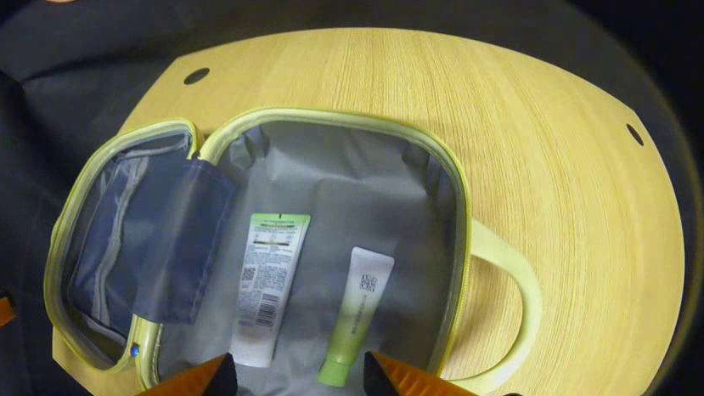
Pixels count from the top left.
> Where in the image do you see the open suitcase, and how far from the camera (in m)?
<341, 161>, 0.24 m
